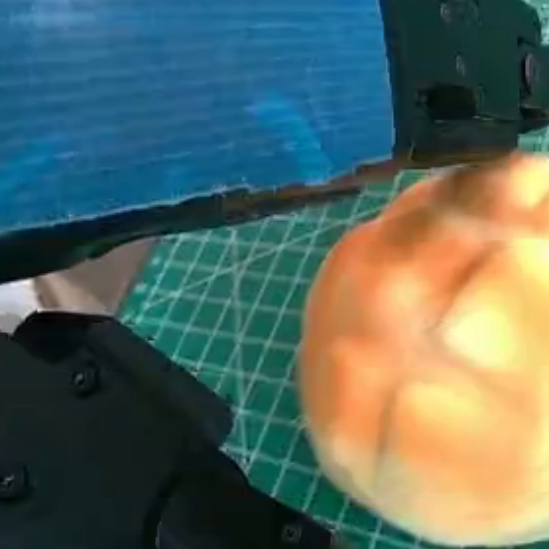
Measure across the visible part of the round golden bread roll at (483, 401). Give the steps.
Real span ≈ 6.4 cm
Endpoints: (483, 166), (483, 546)
Span in pixels = 546 − 166 = 380 px
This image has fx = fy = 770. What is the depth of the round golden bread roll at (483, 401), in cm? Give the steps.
Depth = focal length × real span ÷ span in pixels = 770 × 6.4 ÷ 380 = 13.0 cm
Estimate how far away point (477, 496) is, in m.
0.12
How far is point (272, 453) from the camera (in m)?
0.19
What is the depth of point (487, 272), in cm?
12.1
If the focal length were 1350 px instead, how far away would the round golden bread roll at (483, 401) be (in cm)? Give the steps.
Depth = focal length × real span ÷ span in pixels = 1350 × 6.4 ÷ 380 = 22.7 cm
